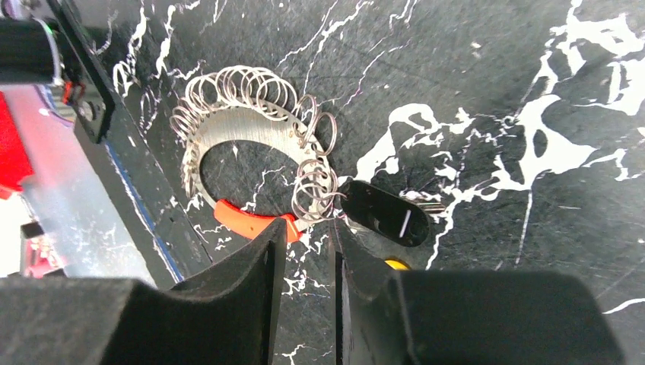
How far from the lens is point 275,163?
201 millimetres

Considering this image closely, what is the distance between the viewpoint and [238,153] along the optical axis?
0.720ft

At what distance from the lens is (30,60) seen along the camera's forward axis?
0.308 m

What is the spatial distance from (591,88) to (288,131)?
0.431 feet

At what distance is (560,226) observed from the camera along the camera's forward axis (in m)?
0.121

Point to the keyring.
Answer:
(236, 137)

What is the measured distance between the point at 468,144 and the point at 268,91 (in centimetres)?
11.3

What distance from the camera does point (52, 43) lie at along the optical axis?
1.038 feet

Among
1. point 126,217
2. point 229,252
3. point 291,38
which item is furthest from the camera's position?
point 126,217

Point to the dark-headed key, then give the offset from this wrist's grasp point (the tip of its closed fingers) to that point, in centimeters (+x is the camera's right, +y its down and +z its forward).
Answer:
(384,213), offset (3.8, -0.4, 1.2)

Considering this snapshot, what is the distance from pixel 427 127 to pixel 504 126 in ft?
0.096

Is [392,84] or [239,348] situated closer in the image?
[239,348]

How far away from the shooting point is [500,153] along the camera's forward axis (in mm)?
127

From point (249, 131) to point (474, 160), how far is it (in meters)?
0.129

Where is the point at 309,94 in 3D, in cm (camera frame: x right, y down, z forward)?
(-0.7, -4.8, 17.2)

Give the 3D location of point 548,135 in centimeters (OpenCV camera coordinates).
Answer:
(8.0, -1.8, 11.6)

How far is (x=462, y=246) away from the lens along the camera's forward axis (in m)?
0.144

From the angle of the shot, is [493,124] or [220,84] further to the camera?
[220,84]

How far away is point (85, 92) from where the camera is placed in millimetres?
330
